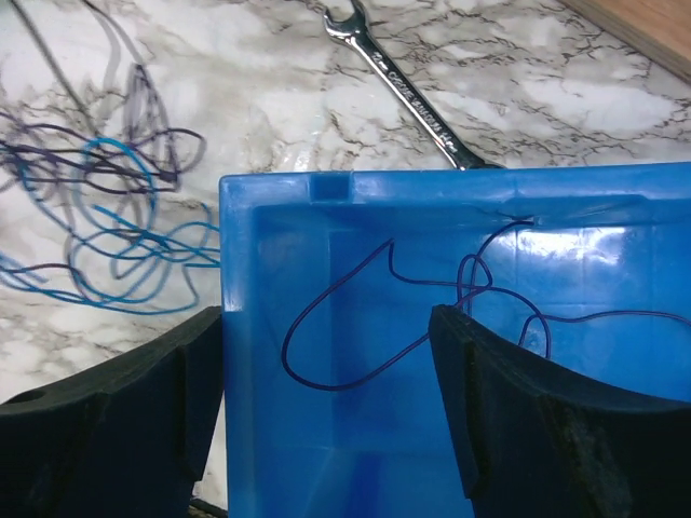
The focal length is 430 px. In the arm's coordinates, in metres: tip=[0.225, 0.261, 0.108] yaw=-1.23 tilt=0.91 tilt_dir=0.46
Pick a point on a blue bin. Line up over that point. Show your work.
Blue bin: pixel (365, 452)
Where the gripper would land: (360, 301)
Offset right in the picture ≈ 0.002 m
Offset up in the picture ≈ -0.080 m
Picture right, in the arm's axes = (cos(yaw), sin(yaw)) = (cos(-1.23), sin(-1.23)) = (0.334, -0.942)
Picture up, in the arm's axes = (-sin(yaw), cos(yaw)) = (0.942, 0.334)
Move = offset right * picture right + offset up * picture up = 0.002 * (0.334, -0.942) + (-0.080) * (0.942, 0.334) = (-0.075, -0.029) m
New position = tip + move = (0.225, 0.261) + (-0.075, -0.029) = (0.150, 0.232) m
Distance to move = sqrt((-0.075)^2 + (-0.029)^2) = 0.080 m
Lined up before the move (within 0.02 m)? 0.080 >= 0.02, so no
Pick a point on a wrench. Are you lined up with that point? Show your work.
Wrench: pixel (351, 32)
Where the gripper would land: (360, 301)
Offset right in the picture ≈ -0.004 m
Offset up in the picture ≈ 0.151 m
Picture right, in the arm's axes = (cos(yaw), sin(yaw)) = (cos(-1.23), sin(-1.23)) = (0.334, -0.942)
Picture up, in the arm's axes = (-sin(yaw), cos(yaw)) = (0.942, 0.334)
Move = offset right * picture right + offset up * picture up = -0.004 * (0.334, -0.942) + 0.151 * (0.942, 0.334) = (0.141, 0.054) m
New position = tip + move = (0.225, 0.261) + (0.141, 0.054) = (0.366, 0.315) m
Distance to move = sqrt(0.141^2 + 0.054^2) = 0.151 m
Lined up (within 0.02 m)? 0.151 >= 0.02, so no
